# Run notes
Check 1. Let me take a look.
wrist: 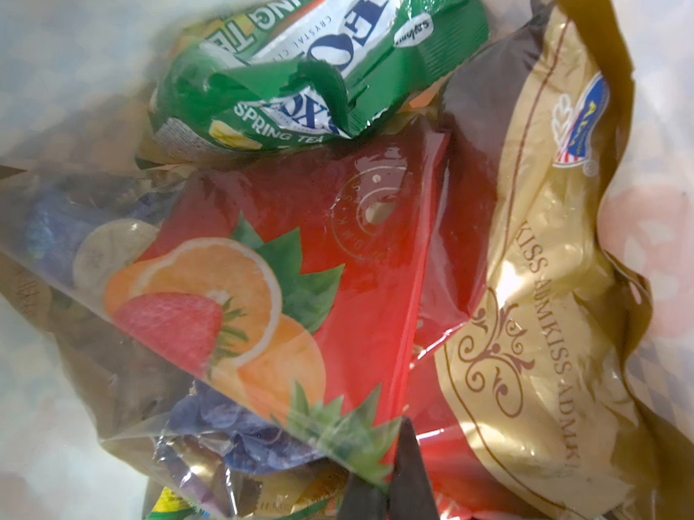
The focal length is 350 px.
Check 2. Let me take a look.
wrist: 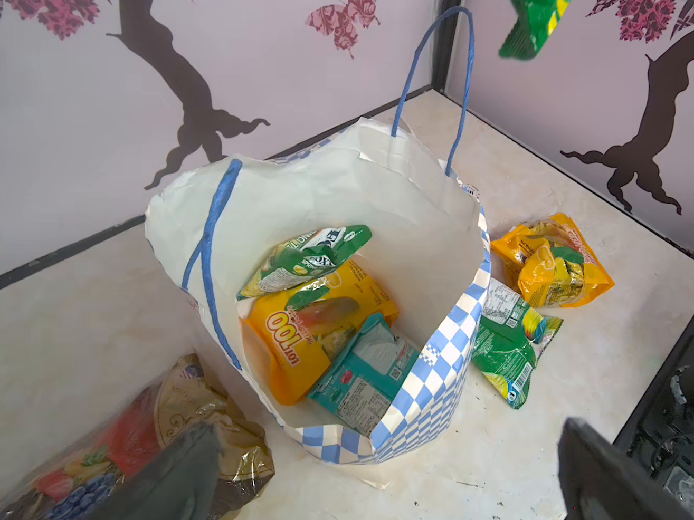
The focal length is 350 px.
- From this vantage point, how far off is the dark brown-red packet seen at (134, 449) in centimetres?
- 38.7 cm
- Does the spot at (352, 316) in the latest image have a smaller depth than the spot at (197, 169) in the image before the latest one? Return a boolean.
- false
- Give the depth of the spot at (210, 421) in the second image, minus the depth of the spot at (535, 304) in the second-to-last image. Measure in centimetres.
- 29.9 cm
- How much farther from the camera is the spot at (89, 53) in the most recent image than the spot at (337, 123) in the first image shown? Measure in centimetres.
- 38.3 cm
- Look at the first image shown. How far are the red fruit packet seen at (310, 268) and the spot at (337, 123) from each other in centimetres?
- 5.3 cm
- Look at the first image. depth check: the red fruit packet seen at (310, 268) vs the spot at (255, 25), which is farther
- the spot at (255, 25)
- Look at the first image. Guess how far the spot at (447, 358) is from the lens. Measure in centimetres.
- 11.2 cm
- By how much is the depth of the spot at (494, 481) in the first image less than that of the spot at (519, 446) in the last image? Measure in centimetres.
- 32.5 cm
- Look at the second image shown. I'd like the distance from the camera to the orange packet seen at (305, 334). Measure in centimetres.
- 47.1 cm
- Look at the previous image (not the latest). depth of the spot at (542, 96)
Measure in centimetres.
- 8.9 cm
